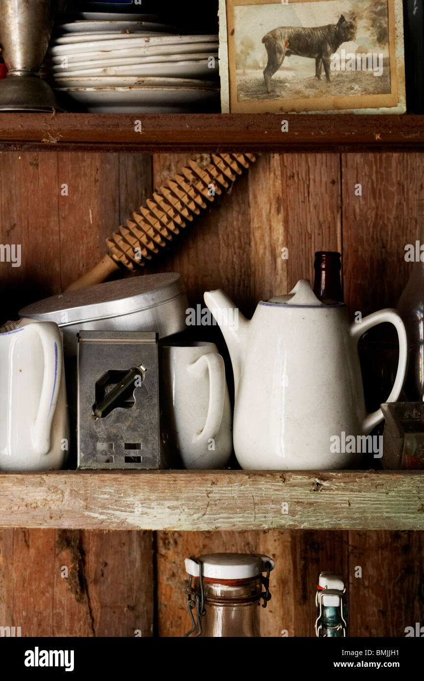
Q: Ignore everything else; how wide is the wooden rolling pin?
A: ~0.06 m
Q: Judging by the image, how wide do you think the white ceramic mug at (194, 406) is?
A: ~0.08 m
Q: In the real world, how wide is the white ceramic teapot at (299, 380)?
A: ~0.20 m
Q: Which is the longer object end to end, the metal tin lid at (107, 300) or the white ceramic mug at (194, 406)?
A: the metal tin lid
